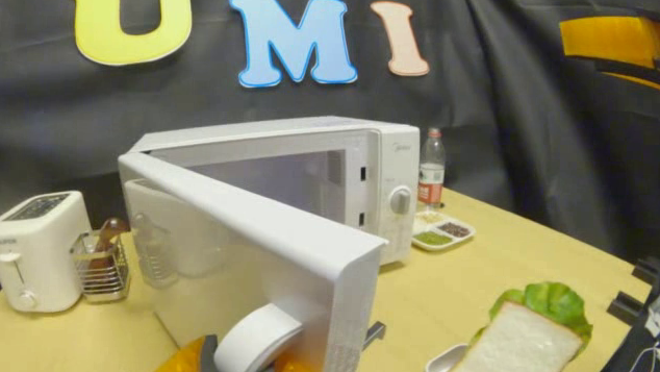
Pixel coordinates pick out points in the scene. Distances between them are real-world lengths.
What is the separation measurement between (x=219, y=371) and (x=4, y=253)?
0.466 m

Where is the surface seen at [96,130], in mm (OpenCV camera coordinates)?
(-546, -159, 640)

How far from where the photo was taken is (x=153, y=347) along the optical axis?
1.147 ft

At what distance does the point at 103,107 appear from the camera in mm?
640

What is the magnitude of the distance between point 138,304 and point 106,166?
1.428 ft

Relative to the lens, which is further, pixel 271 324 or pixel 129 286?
pixel 129 286

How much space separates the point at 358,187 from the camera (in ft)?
1.733

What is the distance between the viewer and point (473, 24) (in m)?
1.200

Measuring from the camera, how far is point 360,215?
546 mm

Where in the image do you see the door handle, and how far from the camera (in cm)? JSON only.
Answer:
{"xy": [256, 343], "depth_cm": 11.3}

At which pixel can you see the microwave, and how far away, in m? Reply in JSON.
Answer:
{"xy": [331, 171], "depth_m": 0.542}

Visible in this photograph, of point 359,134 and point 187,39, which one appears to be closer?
point 359,134

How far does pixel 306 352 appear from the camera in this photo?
121 millimetres

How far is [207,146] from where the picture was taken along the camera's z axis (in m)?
0.391

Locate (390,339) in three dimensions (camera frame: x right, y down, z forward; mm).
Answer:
(96, 227, 403)

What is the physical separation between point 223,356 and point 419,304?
0.436 metres

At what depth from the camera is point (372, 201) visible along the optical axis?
1.762 ft

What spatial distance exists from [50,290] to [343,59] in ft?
3.206

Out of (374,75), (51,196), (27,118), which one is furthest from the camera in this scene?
(374,75)
